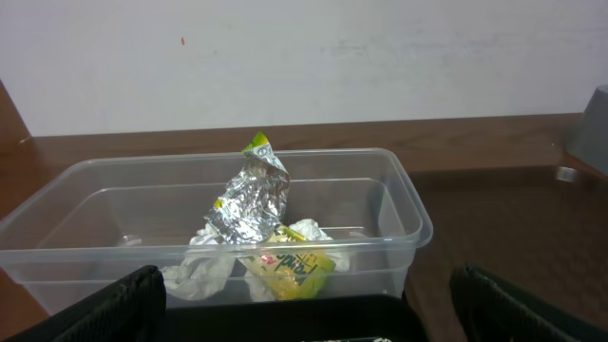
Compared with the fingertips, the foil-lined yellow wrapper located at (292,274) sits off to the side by 0.9 cm left.
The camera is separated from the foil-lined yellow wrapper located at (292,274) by 21.5 cm.
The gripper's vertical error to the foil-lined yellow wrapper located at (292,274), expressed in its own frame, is 8.7 cm down.
